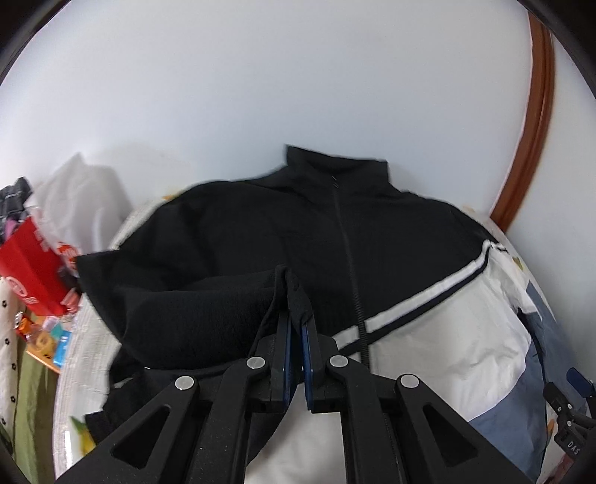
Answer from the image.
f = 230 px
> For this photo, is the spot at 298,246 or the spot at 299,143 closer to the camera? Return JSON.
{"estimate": "spot at 298,246"}
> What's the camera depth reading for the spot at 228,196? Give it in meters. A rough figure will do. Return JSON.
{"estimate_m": 0.35}
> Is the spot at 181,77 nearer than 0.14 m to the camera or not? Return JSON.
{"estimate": false}
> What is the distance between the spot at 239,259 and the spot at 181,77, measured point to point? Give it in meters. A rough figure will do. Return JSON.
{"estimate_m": 0.34}
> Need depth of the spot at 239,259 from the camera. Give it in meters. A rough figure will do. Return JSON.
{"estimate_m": 0.28}
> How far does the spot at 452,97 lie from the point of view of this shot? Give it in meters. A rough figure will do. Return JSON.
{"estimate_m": 0.30}
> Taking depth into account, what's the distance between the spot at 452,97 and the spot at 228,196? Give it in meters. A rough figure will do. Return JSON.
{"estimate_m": 0.49}
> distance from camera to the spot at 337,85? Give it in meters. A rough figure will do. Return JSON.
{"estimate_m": 0.31}
